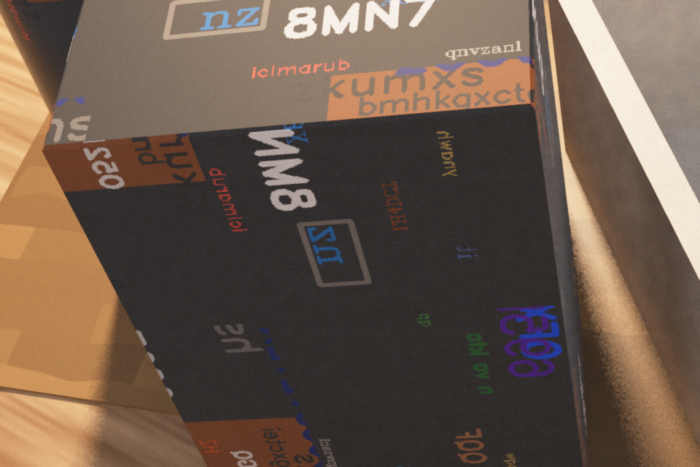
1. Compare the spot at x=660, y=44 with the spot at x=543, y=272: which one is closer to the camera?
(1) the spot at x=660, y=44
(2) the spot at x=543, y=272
2
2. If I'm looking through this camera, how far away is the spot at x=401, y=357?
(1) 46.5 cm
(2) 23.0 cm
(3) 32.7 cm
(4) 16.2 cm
3
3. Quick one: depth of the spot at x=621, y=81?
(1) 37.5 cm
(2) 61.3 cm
1
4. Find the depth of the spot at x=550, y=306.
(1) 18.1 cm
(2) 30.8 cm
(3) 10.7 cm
2
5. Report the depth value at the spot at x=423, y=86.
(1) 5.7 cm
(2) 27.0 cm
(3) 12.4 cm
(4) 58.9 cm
2
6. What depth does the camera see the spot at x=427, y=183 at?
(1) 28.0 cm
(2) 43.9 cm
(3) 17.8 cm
1
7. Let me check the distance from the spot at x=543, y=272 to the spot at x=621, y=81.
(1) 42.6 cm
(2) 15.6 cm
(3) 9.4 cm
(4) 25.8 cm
3
